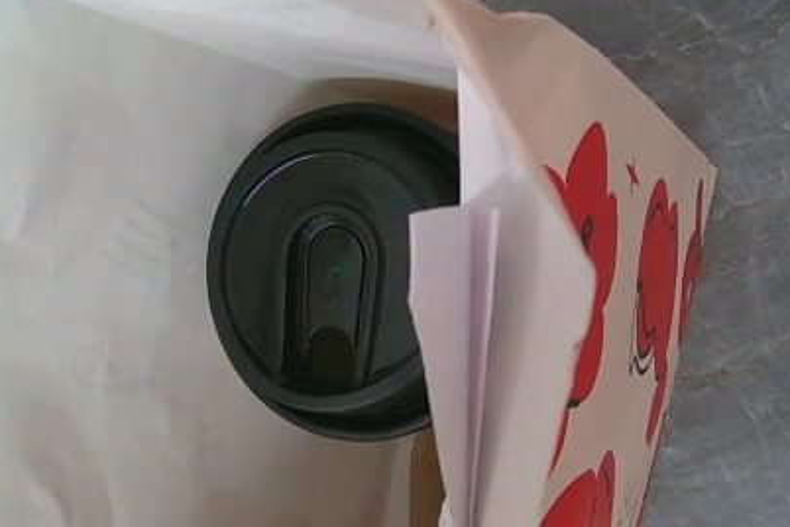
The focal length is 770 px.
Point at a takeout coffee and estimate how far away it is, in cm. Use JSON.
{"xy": [311, 233], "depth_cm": 18.2}
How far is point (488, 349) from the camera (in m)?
0.064
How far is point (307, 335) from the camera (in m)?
0.186
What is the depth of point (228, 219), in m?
0.185
